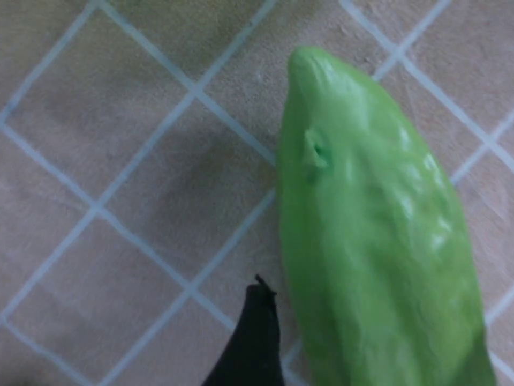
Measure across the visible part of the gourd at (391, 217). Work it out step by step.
Actual span ≈ 4.3 cm
Edge pixels: (281, 240), (460, 203)
Span in pixels = √((460 − 281)² + (240 − 203)²) = 183 px
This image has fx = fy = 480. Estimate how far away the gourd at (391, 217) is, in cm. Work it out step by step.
Depth = focal length × actual span ÷ span in pixels = 480 × 4.3 ÷ 183 = 11.3 cm
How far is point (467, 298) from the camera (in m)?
0.112
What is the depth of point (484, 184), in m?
0.152
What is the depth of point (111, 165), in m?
0.151
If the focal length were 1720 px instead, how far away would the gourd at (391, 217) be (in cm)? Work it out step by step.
Depth = focal length × actual span ÷ span in pixels = 1720 × 4.3 ÷ 183 = 40.4 cm
